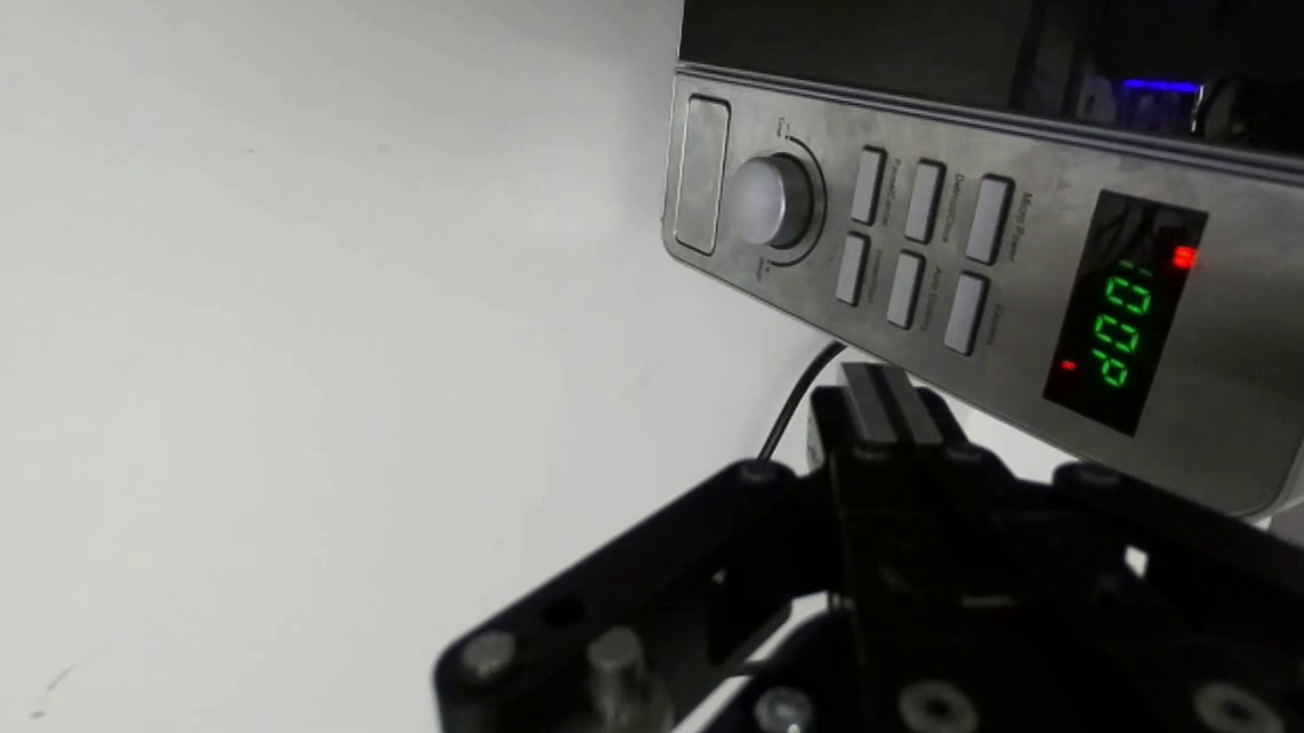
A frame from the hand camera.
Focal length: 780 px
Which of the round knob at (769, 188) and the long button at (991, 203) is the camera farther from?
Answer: round knob
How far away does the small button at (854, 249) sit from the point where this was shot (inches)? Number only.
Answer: 9.8
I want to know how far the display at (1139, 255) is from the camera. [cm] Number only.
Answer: 18.2
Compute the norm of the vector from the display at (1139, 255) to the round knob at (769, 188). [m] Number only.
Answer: 0.117
